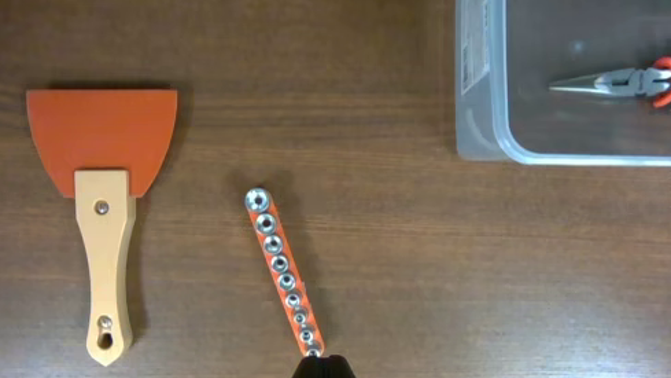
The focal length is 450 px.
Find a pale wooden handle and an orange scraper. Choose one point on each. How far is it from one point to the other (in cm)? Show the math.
Pale wooden handle: at (104, 204), depth ≈ 29.2 cm
Orange scraper: at (102, 129), depth ≈ 29.1 cm
Difference in the image plane ≈ 4.9 cm
Depth difference = 29.2 − 29.1 = 0.1 cm
Distance = √(difference in the image plane² + depth difference²) = √(4.9² + 0.1²) = 4.9 cm
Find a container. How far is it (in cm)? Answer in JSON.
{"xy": [548, 28], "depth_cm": 31.2}
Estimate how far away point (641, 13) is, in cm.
31.3
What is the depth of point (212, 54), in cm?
30.6
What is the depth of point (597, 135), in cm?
31.5
